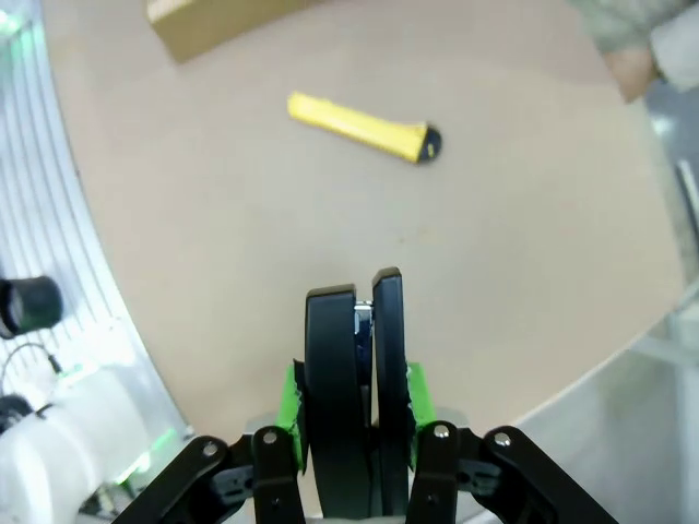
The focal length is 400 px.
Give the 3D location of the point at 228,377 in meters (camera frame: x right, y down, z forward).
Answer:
(-0.114, 0.100, 0.356)

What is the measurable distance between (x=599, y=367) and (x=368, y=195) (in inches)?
12.65

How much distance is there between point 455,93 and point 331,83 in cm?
12.3

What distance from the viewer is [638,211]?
378 millimetres

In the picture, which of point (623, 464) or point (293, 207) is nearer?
point (293, 207)

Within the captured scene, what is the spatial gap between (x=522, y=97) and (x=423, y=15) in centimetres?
13.6

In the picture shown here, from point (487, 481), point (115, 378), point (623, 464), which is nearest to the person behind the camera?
point (487, 481)

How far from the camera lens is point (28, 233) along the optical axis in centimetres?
47.3

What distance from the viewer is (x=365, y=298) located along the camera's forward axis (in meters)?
0.36

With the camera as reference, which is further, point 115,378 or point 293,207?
point 115,378

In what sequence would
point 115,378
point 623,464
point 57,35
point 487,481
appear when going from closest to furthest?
point 487,481, point 57,35, point 115,378, point 623,464

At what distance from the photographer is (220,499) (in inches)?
4.00

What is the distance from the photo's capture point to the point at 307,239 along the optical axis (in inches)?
14.00

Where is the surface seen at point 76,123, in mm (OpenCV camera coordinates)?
(-294, -160, 337)

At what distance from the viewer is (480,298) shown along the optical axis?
36.8 centimetres

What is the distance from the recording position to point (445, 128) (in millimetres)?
360

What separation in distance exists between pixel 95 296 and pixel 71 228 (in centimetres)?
10.7

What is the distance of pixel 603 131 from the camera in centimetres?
37.1

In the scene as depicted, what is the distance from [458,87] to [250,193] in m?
0.23

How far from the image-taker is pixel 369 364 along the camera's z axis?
0.14 meters

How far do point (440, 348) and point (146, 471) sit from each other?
1.443 ft

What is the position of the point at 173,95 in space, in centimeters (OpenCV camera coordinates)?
(-17.6, -17.6, 34.3)
